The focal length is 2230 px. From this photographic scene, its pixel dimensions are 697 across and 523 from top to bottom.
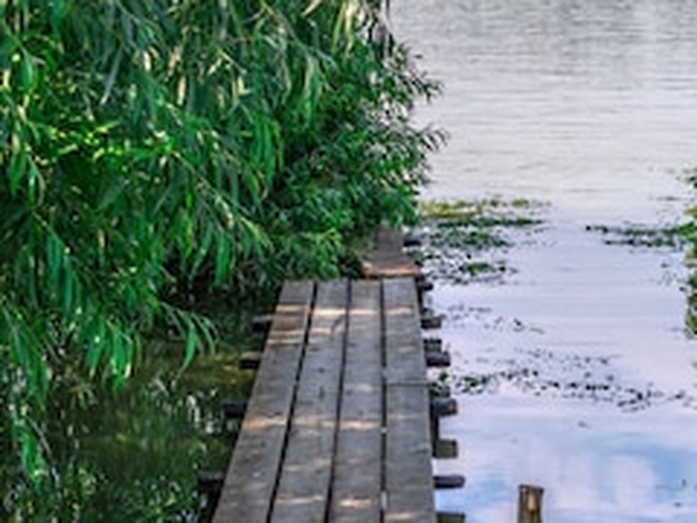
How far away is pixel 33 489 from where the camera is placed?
36.2 feet

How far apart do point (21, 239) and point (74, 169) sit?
0.34 meters

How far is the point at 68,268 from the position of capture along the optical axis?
7.92 meters

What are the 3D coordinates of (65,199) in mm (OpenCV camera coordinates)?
(-997, -218, 8046)

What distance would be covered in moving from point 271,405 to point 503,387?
10.6ft

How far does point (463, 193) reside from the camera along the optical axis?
2711cm

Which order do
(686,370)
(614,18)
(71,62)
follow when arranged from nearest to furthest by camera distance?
(71,62)
(686,370)
(614,18)

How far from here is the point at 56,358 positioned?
13929mm

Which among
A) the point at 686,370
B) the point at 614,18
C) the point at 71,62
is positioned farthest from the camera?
the point at 614,18

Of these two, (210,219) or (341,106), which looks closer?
(210,219)

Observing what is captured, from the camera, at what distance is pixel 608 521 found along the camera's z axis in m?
10.9

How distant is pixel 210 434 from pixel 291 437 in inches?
86.0

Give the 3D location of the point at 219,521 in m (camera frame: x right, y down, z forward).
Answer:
(-0.53, 1.06, 9.14)

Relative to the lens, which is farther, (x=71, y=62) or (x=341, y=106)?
(x=341, y=106)

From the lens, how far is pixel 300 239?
1634 cm

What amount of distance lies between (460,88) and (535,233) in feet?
71.9

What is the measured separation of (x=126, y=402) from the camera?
13.6 m

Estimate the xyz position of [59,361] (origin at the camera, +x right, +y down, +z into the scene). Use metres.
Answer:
(-1.78, 0.62, 14.01)

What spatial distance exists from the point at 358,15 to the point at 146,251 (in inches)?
47.6

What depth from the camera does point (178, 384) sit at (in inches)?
561

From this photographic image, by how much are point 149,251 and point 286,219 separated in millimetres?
8013

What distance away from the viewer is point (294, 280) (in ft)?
53.2
